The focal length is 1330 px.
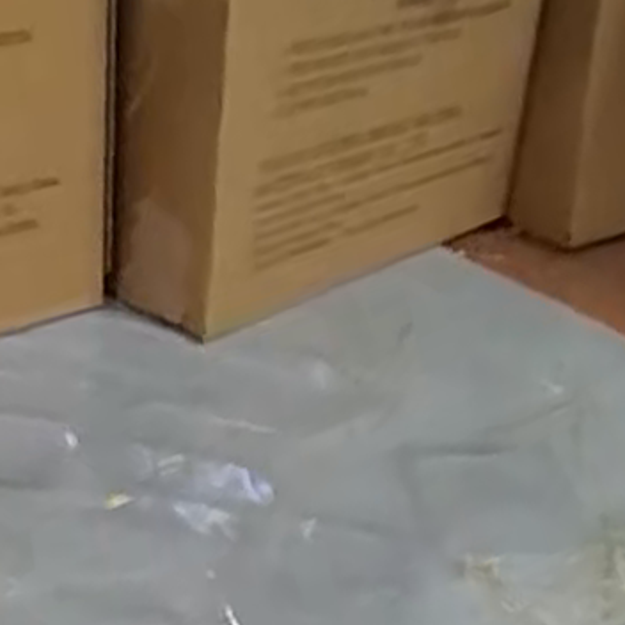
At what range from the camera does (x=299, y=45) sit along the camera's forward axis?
0.67 m

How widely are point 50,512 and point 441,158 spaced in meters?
0.35

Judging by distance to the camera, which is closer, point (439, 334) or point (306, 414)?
point (306, 414)

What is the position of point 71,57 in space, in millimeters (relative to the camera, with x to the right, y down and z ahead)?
(-121, -128, 664)

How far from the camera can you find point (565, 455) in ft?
2.10

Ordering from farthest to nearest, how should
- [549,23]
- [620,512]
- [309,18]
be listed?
1. [549,23]
2. [309,18]
3. [620,512]

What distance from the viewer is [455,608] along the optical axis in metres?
0.54

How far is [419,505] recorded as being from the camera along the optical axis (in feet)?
1.95

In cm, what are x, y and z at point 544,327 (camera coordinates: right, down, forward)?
(13.0, 0.8, 74.7)

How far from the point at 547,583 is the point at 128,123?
0.32 meters

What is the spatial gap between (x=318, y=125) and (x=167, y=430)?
189 millimetres

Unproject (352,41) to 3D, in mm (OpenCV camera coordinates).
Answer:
(21, -145, 702)

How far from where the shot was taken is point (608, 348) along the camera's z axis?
735 mm

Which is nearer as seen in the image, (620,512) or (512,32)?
(620,512)

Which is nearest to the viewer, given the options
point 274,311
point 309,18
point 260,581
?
point 260,581

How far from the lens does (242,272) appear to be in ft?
2.31

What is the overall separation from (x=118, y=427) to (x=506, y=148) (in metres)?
0.36

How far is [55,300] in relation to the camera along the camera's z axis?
0.71m

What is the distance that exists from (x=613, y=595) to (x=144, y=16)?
361 mm

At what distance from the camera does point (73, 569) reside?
0.53 m

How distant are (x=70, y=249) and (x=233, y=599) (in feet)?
0.81

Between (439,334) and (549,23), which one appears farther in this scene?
(549,23)

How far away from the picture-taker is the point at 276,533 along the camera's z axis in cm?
56.3
